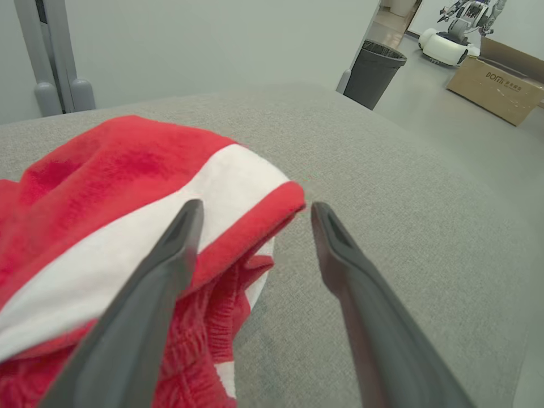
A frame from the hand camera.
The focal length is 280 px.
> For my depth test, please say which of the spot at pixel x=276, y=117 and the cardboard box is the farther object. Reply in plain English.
In this photo, of the spot at pixel x=276, y=117 and the cardboard box, the more distant one is the cardboard box.
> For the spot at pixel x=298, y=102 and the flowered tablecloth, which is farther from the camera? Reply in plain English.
I can't tell, because I don't see any flowered tablecloth.
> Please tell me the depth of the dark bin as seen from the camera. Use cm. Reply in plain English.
Measured from the camera, the dark bin is 121.2 centimetres away.
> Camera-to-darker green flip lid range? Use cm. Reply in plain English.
I'd need a view that shows the darker green flip lid, and this one doesn't.
